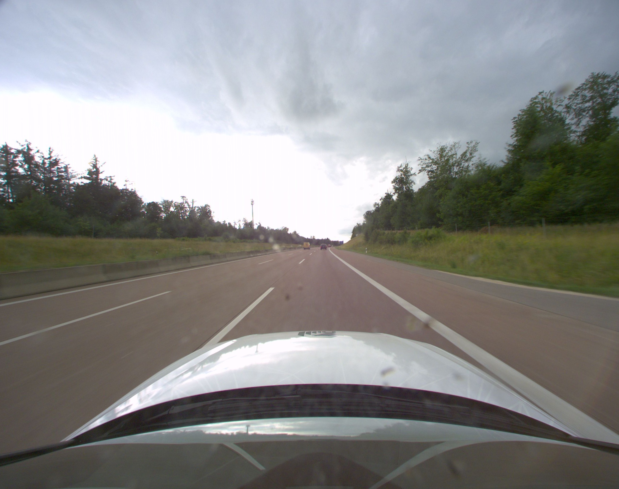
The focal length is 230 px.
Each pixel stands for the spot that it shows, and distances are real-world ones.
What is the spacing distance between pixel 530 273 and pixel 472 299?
702 cm

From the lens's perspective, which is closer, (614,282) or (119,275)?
(614,282)

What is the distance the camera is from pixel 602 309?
5.09m

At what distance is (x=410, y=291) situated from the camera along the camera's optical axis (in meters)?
7.29

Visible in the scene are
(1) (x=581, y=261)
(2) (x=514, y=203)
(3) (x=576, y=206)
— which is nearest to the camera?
(1) (x=581, y=261)

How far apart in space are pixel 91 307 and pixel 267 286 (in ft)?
15.8

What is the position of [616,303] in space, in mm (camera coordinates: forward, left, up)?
(5614, -7325, -1444)

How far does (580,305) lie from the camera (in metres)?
5.40

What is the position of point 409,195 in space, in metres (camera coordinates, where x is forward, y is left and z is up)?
(70.72, -29.09, 14.35)

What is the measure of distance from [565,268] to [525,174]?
20.7 metres

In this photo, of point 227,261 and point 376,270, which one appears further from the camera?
point 227,261

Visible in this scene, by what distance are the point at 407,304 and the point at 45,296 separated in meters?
11.2

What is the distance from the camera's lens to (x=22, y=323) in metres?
4.78

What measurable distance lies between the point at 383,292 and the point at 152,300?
6.95 meters

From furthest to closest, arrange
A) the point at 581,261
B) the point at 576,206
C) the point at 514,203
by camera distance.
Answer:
the point at 514,203, the point at 576,206, the point at 581,261

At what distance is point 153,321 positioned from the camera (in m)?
4.83

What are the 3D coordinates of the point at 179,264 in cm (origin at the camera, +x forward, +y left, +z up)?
(1650, 958, -151)

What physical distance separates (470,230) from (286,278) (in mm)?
27571

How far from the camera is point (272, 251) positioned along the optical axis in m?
47.7

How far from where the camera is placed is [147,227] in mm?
78605

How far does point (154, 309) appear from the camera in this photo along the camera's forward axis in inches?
225

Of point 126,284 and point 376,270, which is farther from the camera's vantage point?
point 376,270

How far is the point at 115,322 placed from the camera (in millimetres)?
4769
